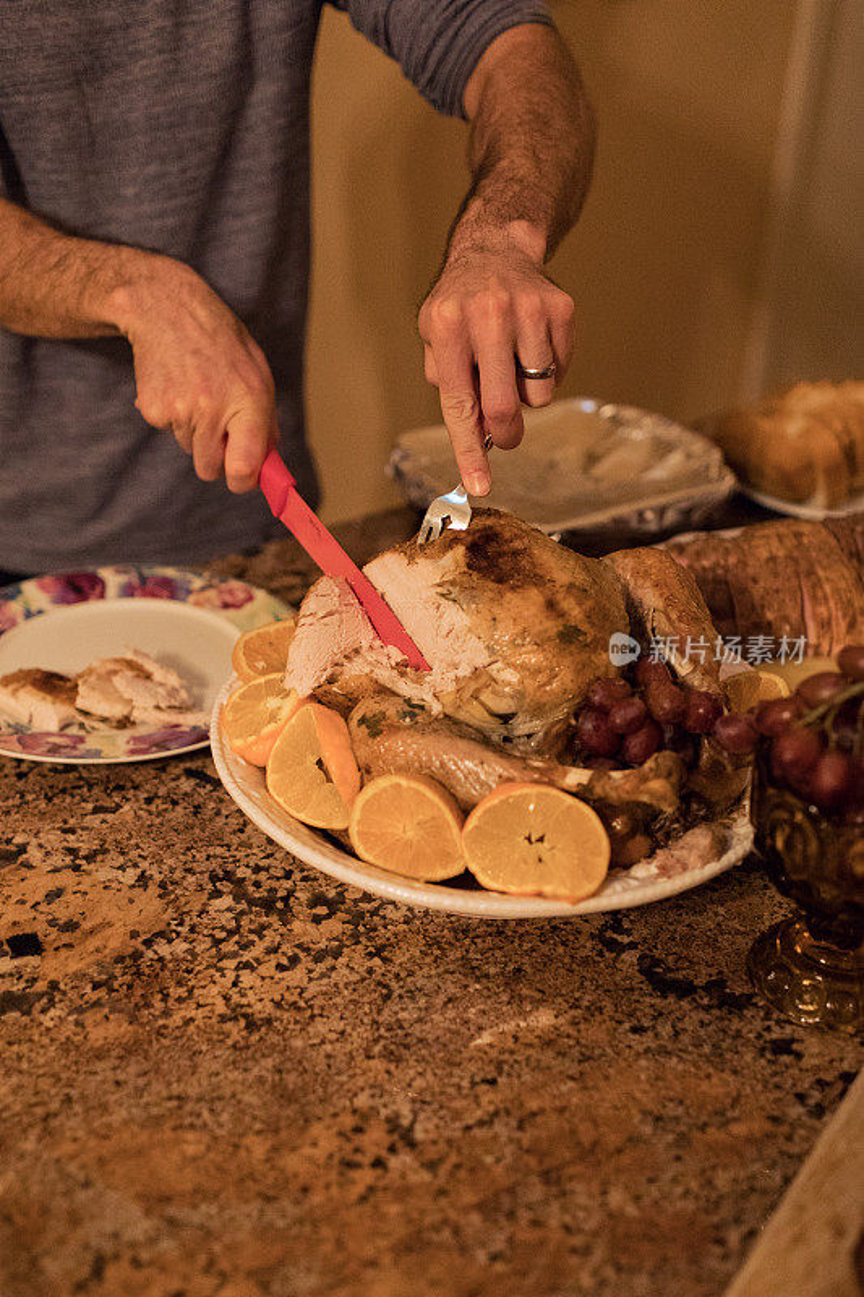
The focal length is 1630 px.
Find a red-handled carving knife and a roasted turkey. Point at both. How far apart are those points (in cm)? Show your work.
Red-handled carving knife: pixel (333, 555), depth ~ 99.2 cm
Roasted turkey: pixel (472, 629), depth ~ 94.9 cm
Gap across the image ~ 9.5 cm
Depth gap = 99.2 - 94.9 = 4.3 cm
Total distance = sqrt(gap across the image**2 + depth gap**2) = sqrt(9.5**2 + 4.3**2) = 10.4 cm
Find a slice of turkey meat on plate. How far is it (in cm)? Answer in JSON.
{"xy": [133, 691], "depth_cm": 108.2}
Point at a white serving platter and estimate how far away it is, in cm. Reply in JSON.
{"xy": [459, 897], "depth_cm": 85.9}
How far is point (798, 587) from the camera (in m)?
1.149
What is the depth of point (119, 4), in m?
1.213
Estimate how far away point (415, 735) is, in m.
0.925
